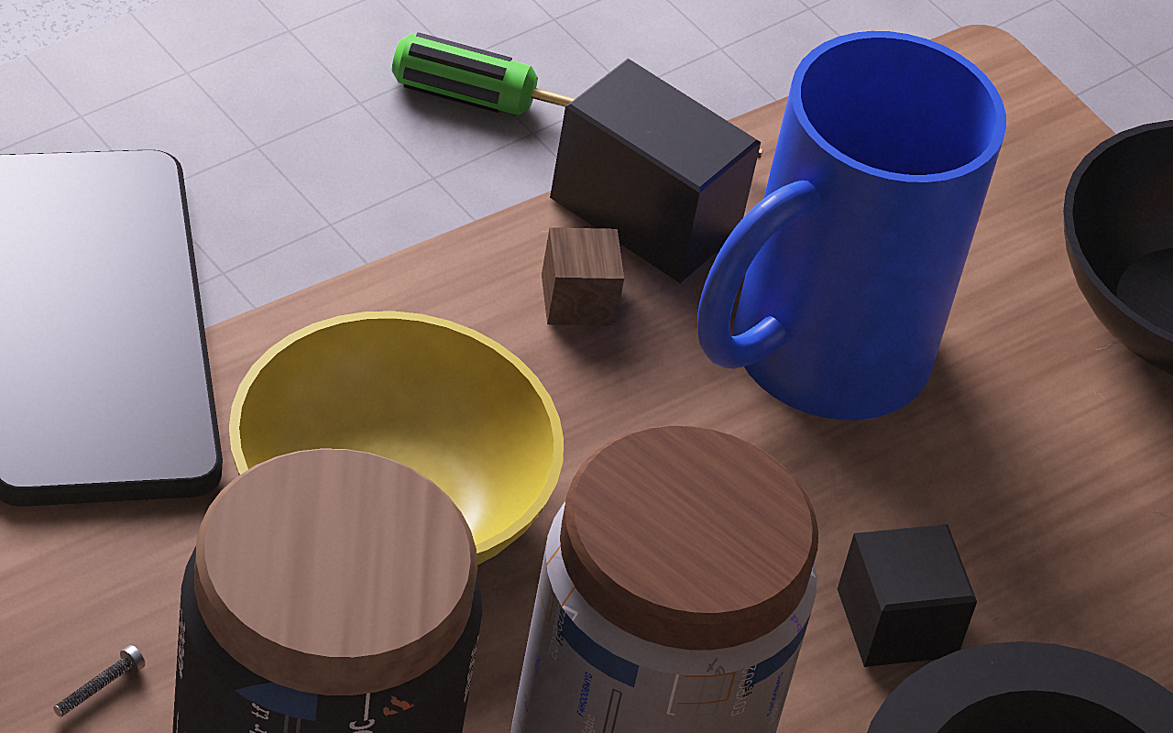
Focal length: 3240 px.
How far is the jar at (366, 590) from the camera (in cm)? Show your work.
Real size ≈ 7.6 cm
Edges: (181, 590), (479, 590)
Apparent size = 479 − 181 = 298 px
Distance = focal length × real size ÷ apparent size = 3240 × 7.6 ÷ 298 = 82.6 cm
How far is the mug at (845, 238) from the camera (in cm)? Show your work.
Real size ≈ 12.4 cm
Edges: (793, 407), (909, 34)
Apparent size = √((909 − 793)² + (407 − 34)²) = 391 px
Distance = focal length × real size ÷ apparent size = 3240 × 12.4 ÷ 391 = 102.8 cm
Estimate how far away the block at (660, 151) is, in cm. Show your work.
Real size ≈ 5.0 cm
Edges: (610, 228), (694, 101)
Apparent size = √((694 − 610)² + (228 − 101)²) = 152 px
Distance = focal length × real size ÷ apparent size = 3240 × 5.0 ÷ 152 = 106.6 cm
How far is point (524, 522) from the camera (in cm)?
94.2
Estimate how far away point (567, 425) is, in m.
1.01
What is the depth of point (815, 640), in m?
0.97
